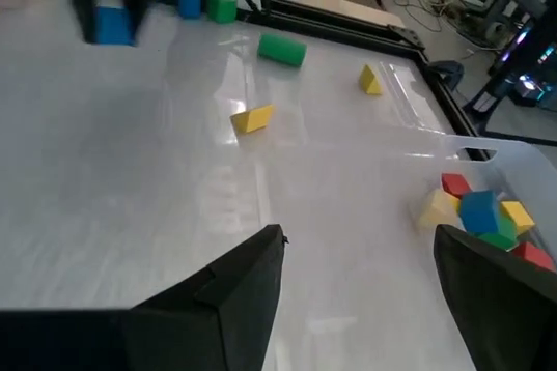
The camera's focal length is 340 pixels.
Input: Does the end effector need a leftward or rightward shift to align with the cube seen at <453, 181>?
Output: Easy: right.
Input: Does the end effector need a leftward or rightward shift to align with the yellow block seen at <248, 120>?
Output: Easy: left.
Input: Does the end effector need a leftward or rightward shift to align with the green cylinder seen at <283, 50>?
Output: Easy: left.
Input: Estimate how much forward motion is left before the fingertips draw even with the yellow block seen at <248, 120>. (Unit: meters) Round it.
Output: 0.26 m in the pointing direction.
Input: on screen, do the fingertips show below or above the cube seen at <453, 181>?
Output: In the photo, the fingertips are below the cube seen at <453, 181>.
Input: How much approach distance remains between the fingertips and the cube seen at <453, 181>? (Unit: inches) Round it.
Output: Approx. 10 in.
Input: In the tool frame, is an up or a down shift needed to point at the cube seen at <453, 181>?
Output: You'd move down.
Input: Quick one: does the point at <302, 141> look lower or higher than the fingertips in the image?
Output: The point at <302, 141> is higher in the image.
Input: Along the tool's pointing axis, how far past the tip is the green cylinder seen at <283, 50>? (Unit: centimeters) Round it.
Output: 39 cm forward.
